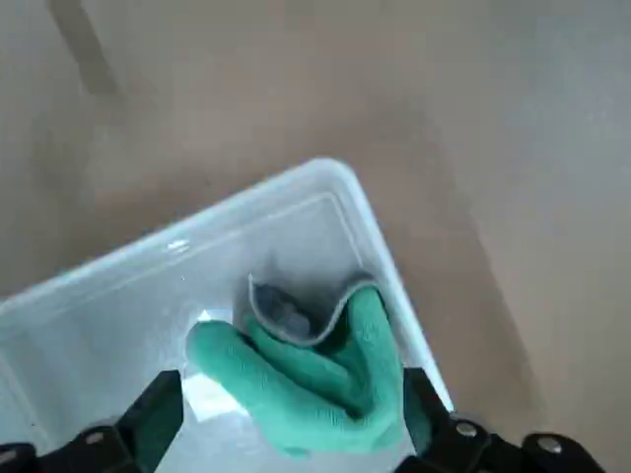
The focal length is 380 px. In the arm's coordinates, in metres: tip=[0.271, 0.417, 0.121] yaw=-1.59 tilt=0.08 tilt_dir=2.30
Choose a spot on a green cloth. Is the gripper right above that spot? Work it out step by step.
Green cloth: at (329, 396)
Going straight down, the gripper lands at: (314, 289)
Gap right in the image ≈ 0.012 m
Gap up in the image ≈ -0.039 m
Image right, in the arm's axes = (cos(yaw), sin(yaw)) = (cos(-1.59), sin(-1.59)) = (-0.019, -1.000)
Image up, in the arm's axes = (-sin(yaw), cos(yaw)) = (1.000, -0.019)
Move = gap right · image right + gap up · image up = 0.012 · (-0.019, -1.000) + (-0.039) · (1.000, -0.019) = (-0.039, -0.011) m
Goal = tip + move = (0.271, 0.417) + (-0.039, -0.011) = (0.232, 0.406) m
Length of the move = √((-0.039)² + (-0.011)²) = 0.041 m
Lined up (within 0.02 m)? 0.041 ≥ 0.02, so no
